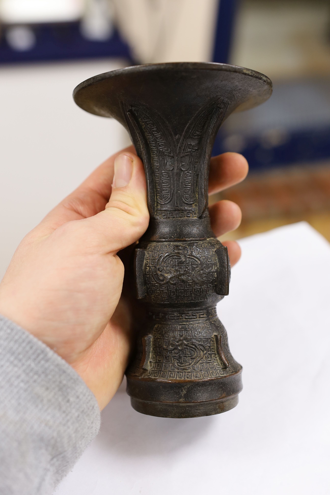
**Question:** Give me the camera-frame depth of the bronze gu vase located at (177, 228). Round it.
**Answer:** about 38 cm

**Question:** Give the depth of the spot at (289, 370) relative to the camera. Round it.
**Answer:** about 45 cm

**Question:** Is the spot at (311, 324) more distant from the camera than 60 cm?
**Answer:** no

